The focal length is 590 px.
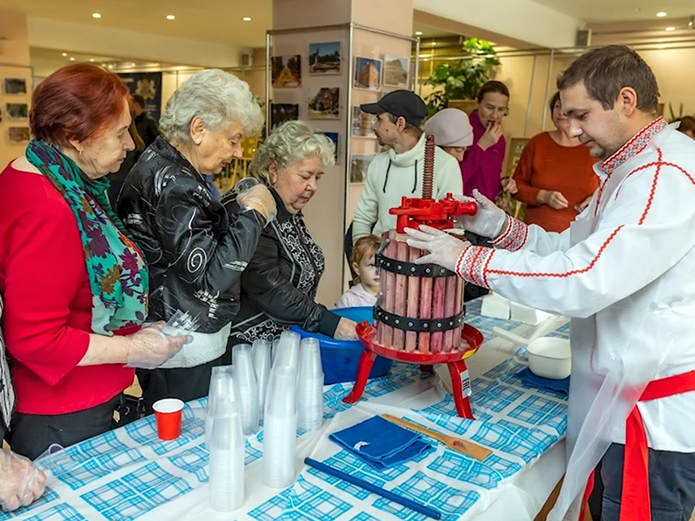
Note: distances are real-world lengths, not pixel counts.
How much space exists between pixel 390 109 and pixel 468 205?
1.35 metres

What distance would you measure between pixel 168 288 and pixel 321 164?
0.62 m

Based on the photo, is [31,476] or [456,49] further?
[456,49]

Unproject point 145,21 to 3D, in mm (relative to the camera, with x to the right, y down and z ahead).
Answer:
(-2715, -3207, 7865)

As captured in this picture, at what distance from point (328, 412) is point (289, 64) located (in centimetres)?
295

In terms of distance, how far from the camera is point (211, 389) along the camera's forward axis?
3.63 ft

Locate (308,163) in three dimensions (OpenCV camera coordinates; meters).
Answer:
(-0.12, -0.29, 1.76)

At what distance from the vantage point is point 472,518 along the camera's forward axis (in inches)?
42.1

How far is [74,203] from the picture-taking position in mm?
1155

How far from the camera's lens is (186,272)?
55.0 inches

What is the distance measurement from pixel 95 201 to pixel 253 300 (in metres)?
0.56

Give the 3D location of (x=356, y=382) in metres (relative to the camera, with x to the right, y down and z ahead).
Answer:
(0.02, 0.30, 1.45)

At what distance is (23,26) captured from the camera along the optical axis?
7.22 metres

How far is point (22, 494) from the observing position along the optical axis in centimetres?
97

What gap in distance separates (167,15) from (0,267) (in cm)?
712

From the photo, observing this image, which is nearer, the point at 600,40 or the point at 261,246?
the point at 261,246

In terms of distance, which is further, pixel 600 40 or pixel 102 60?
pixel 102 60

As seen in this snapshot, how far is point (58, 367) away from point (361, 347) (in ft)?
2.35

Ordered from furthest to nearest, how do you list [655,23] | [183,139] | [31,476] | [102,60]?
1. [102,60]
2. [655,23]
3. [183,139]
4. [31,476]

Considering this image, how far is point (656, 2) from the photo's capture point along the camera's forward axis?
236 inches

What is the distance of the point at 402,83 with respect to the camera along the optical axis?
4.01 meters

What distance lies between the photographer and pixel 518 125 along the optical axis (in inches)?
303

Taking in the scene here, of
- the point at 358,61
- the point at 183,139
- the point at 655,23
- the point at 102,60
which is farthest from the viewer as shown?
the point at 102,60
